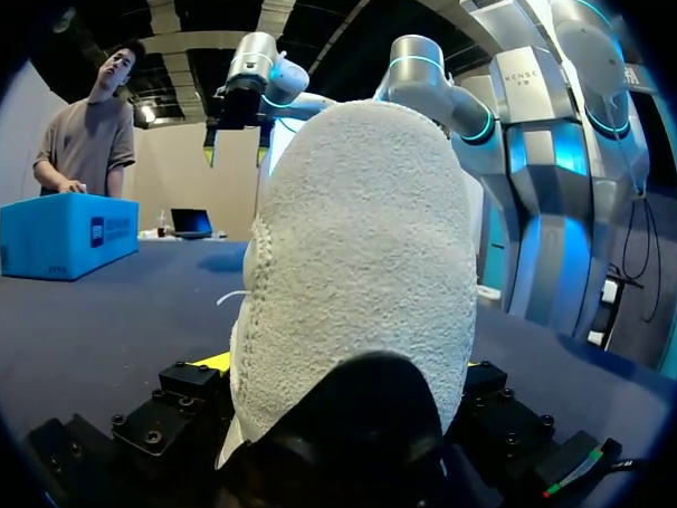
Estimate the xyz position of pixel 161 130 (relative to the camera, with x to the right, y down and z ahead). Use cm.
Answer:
(-191.9, -138.4, 177.2)

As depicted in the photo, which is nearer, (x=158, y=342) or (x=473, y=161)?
(x=158, y=342)

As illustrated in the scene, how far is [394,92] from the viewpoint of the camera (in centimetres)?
38.7

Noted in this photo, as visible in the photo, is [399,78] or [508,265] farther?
[508,265]

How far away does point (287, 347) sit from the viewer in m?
0.05

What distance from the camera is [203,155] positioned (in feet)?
6.42

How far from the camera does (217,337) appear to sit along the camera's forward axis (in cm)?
16.9

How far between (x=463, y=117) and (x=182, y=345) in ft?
2.11

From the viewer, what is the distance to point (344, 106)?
6.1 cm

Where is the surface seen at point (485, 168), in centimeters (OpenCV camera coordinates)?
(39.1, -23.2, 51.2)

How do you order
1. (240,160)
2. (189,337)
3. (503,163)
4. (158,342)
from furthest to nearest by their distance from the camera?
(240,160) > (503,163) > (189,337) > (158,342)

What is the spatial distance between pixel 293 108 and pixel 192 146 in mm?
2039

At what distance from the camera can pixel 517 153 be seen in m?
0.39

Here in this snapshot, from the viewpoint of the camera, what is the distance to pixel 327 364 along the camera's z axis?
0.157 ft

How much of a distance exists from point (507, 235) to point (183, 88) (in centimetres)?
586.4

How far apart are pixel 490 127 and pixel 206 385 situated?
70.3 centimetres

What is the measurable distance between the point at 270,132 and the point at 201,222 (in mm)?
1665

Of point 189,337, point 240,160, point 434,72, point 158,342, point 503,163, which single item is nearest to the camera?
point 158,342

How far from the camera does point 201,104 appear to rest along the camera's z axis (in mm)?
3726

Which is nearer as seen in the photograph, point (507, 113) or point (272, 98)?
point (507, 113)

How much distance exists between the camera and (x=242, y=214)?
214.9cm

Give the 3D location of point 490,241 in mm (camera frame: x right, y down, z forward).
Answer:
(1559, -139, 2056)

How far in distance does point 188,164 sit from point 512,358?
2631 mm
